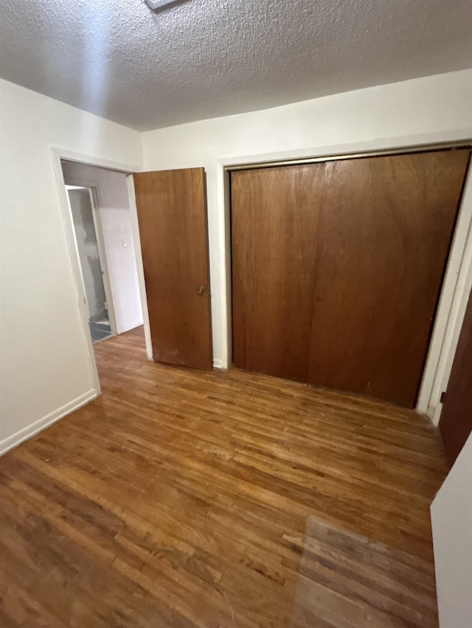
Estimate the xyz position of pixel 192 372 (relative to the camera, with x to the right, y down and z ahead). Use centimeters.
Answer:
(-46, 63, 276)

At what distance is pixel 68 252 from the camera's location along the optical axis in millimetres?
1996

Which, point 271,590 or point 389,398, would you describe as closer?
point 271,590

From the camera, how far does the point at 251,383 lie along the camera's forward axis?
2.56 m

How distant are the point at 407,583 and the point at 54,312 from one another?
2.59 m

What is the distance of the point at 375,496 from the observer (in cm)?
146

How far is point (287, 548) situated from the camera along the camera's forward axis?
123cm

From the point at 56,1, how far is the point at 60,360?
2049mm

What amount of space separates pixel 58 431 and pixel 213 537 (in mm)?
1444

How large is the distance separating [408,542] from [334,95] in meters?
2.72

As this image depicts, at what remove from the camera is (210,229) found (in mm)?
2422

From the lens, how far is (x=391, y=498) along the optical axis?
145cm

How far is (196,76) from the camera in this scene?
1567 millimetres

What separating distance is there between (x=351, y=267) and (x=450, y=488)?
147 cm

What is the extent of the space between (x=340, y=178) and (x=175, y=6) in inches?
53.9

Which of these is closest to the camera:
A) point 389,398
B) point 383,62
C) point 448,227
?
point 383,62

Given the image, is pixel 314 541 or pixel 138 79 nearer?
pixel 314 541

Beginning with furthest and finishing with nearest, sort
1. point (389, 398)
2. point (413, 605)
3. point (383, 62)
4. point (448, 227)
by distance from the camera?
point (389, 398)
point (448, 227)
point (383, 62)
point (413, 605)

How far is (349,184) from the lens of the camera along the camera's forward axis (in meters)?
1.91

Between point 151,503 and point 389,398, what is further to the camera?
point 389,398

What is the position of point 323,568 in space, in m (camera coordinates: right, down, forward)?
(0.39, 1.15, 1.16)

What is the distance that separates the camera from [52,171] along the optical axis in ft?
5.98

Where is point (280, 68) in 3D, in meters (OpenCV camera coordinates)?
(0.26, -1.42, 1.49)
